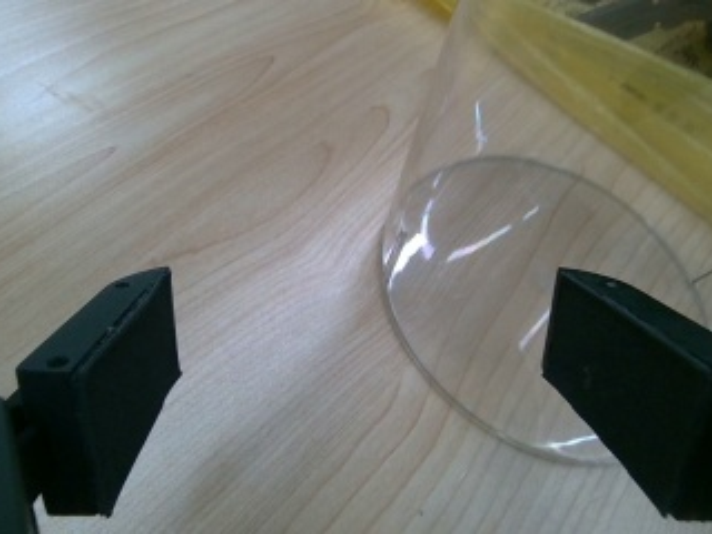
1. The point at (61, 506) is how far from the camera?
Its depth is about 2.6 in.
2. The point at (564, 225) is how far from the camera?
Its depth is about 9.0 in.
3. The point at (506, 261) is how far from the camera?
Its depth is about 8.3 in.
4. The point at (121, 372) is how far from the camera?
Its depth is about 2.8 in.
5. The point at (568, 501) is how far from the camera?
Its depth is about 6.5 in.
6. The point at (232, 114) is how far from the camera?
Its depth is about 8.8 in.
